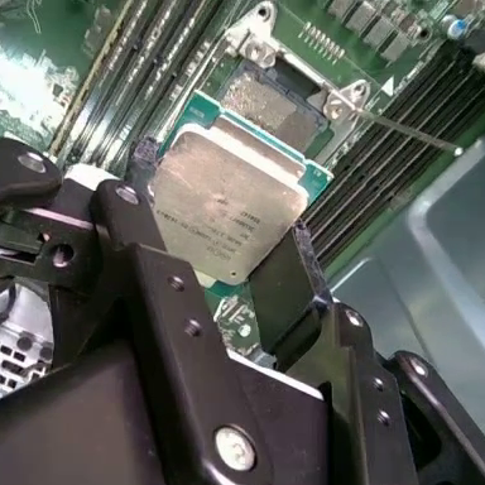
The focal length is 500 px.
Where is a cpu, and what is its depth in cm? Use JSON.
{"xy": [221, 182], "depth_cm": 13.9}
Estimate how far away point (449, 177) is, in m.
0.249
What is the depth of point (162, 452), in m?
0.069
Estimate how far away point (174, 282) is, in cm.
9.2
